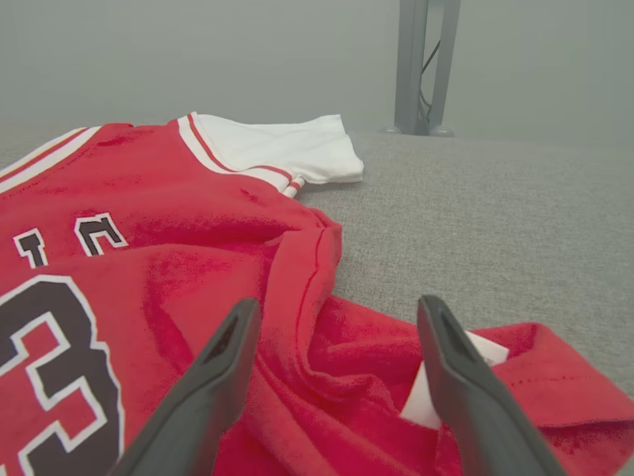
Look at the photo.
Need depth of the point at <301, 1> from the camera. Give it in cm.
51.8 cm
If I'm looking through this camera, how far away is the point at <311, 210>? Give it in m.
0.180 m
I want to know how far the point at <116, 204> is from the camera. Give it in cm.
19.9 cm
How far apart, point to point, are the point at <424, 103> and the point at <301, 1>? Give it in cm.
20.9 cm
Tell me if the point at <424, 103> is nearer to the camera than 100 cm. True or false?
true
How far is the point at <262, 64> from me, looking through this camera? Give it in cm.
57.8 cm
